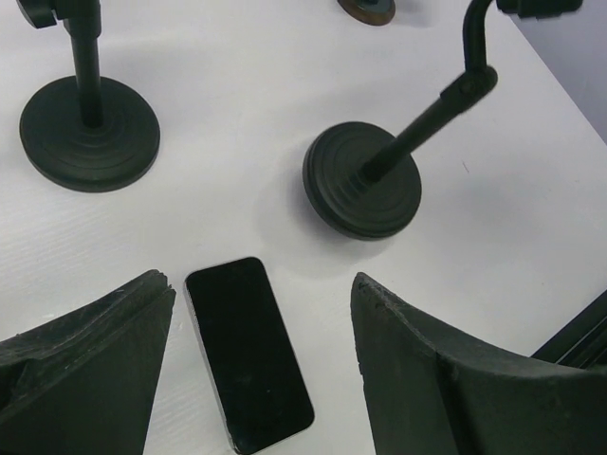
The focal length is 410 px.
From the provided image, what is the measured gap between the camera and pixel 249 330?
33.3 cm

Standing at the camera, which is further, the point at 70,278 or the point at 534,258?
the point at 534,258

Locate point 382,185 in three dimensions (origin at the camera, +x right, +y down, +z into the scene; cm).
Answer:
(6.9, -3.7, 37.0)

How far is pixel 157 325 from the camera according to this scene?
129 millimetres

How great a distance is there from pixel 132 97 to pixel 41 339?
1.102 ft

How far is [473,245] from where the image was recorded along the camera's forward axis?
477 mm

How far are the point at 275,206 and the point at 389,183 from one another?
10.7 centimetres

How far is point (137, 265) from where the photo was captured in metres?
0.324

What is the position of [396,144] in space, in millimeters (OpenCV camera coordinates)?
(71, -64, 323)

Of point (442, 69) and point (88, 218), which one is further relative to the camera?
point (442, 69)

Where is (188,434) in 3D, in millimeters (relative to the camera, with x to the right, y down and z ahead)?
(-85, 152, 293)

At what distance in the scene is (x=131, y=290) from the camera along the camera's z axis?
4.54 inches

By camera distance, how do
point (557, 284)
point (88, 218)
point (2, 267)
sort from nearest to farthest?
point (2, 267)
point (88, 218)
point (557, 284)

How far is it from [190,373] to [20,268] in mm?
150

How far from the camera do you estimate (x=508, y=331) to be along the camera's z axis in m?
0.450

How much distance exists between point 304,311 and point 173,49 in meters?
0.298

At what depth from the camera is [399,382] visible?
89mm

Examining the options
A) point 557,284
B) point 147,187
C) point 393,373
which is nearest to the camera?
point 393,373

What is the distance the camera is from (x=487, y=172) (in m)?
0.536

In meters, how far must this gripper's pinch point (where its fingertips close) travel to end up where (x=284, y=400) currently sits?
0.212

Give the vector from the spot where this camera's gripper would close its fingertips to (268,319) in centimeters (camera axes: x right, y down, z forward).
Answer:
(-1.3, 5.9, 19.4)

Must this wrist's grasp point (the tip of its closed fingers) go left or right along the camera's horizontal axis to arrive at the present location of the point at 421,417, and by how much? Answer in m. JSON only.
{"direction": "right", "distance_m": 0.038}

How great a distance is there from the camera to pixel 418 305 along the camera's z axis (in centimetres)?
41.7

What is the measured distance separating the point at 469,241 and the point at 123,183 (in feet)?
1.211

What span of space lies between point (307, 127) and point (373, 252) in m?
0.152

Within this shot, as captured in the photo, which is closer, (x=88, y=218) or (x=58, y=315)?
(x=58, y=315)

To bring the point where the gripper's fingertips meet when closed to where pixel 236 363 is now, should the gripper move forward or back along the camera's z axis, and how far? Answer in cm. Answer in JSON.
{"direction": "forward", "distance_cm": 17.1}
